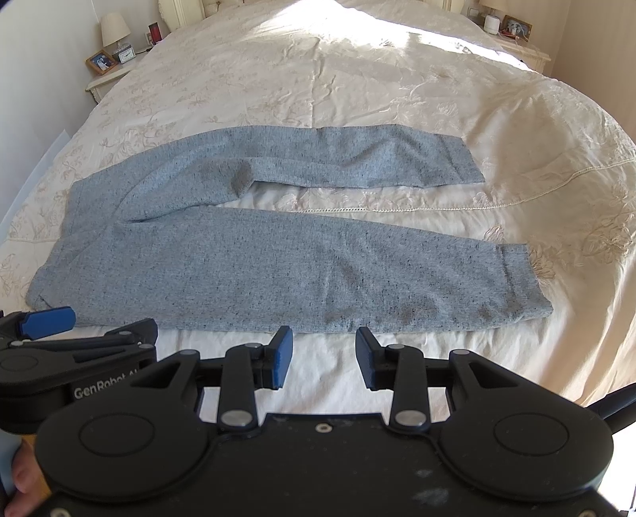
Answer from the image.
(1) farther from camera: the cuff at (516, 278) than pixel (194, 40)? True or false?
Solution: false
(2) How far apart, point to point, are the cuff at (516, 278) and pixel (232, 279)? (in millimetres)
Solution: Close to 383 mm.
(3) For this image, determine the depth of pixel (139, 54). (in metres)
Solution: 1.236 m from the camera.
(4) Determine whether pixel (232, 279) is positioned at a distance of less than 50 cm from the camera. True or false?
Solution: true
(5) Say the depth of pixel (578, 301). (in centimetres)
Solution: Its depth is about 31.2 cm.
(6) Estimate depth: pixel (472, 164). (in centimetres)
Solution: The camera is 47.3 cm from pixel (472, 164).
